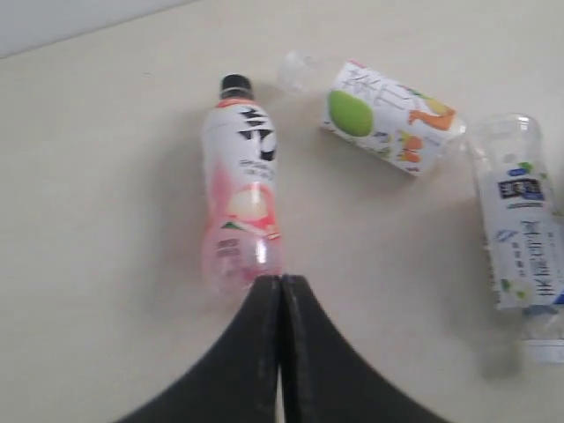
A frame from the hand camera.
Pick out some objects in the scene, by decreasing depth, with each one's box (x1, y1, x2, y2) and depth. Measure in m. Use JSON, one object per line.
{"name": "clear plastic bottle", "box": [277, 51, 466, 176], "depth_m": 0.386}
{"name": "clear plastic bottle", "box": [468, 114, 564, 340], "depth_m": 0.353}
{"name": "clear plastic bottle", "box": [202, 75, 281, 293], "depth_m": 0.319}

